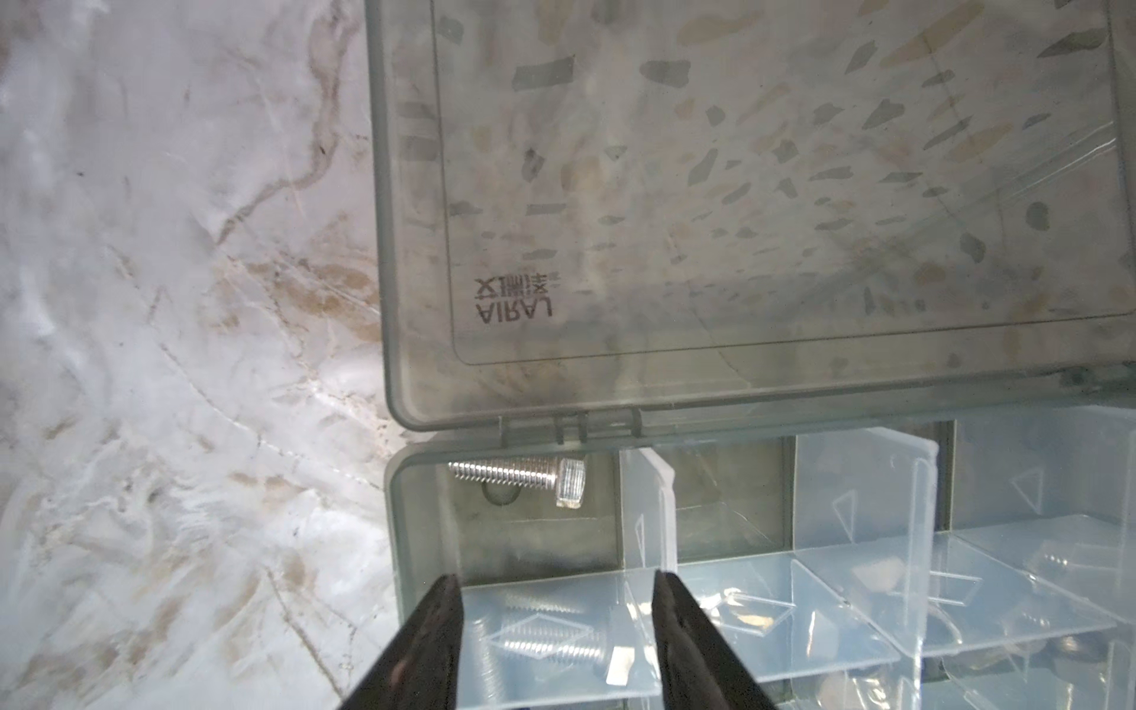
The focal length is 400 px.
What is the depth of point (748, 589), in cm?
15.2
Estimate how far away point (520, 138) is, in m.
0.151
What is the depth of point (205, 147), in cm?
14.4
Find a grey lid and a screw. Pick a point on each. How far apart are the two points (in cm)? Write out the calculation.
Grey lid: pixel (700, 200), depth: about 15.8 cm
Screw: pixel (534, 471), depth: about 16.1 cm
Gap across the image: about 12.0 cm
Depth gap = 16.1 - 15.8 = 0.3 cm
Straight-line distance = sqrt(gap across the image^2 + depth gap^2) = sqrt(12.0^2 + 0.3^2) = 12.0 cm
